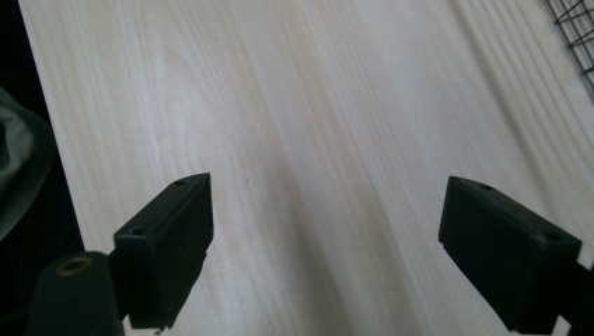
### For my depth test, please say which of the point at column 355, row 258 and the point at column 199, row 228 is the farther object.
the point at column 355, row 258

### Checking: how far is the point at column 283, row 109 from my camera right now (centimeters)?
14.7 centimetres

### What distance separates the point at column 240, row 51 from the camera (centimeters)?
15.2 centimetres

### Depth of the point at column 548, row 144 from the viewer (centimeters)?
13.6 centimetres

### Camera-to-point at column 583, row 156 range (centimeters)?
13.4 centimetres

### How far into the scene is the point at column 238, row 172, counting from the camera (centimeters)?
14.5 centimetres

### Taking depth into account, what's the distance between the point at column 199, row 228 and the point at column 583, row 156 (centimeters)?
16.3 centimetres

### Please compute the straight-line distance between the point at column 238, row 172 and the point at column 283, row 109. Answer in centimeters.
3.7 centimetres

